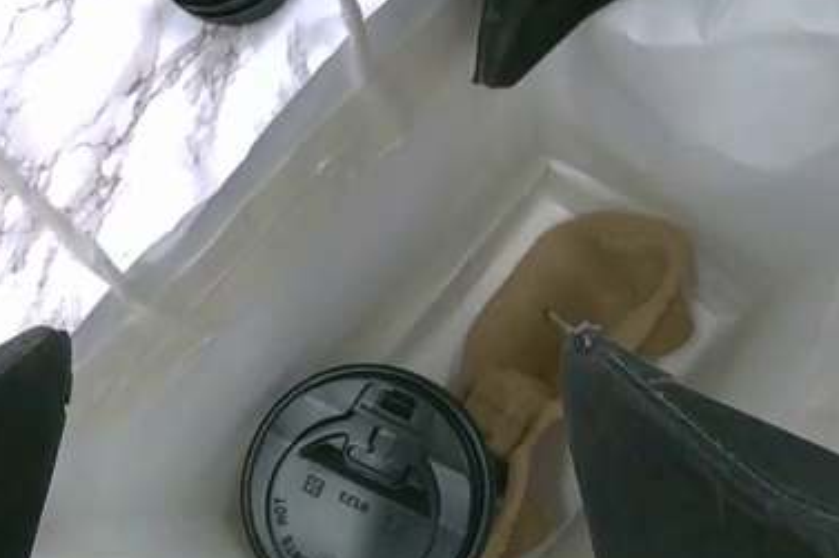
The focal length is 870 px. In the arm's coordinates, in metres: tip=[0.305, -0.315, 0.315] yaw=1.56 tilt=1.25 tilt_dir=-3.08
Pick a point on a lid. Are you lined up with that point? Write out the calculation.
Lid: at (370, 470)
Going straight down, the gripper lands at: (437, 461)
Gap right in the image ≈ -0.023 m
Gap up in the image ≈ -0.002 m
Image right, in the arm's axes = (cos(yaw), sin(yaw)) = (cos(1.56), sin(1.56)) = (0.011, 1.000)
Image up, in the arm's axes = (-sin(yaw), cos(yaw)) = (-1.000, 0.011)
Move = gap right × image right + gap up × image up = -0.023 × (0.011, 1.000) + (-0.002) × (-1.000, 0.011) = (0.002, -0.023) m
Target = tip + move = (0.305, -0.315) + (0.002, -0.023) = (0.307, -0.338) m
Length of the move = √(0.002² + (-0.023)²) = 0.023 m
Lined up (within 0.02 m)? 0.023 ≥ 0.02, so no
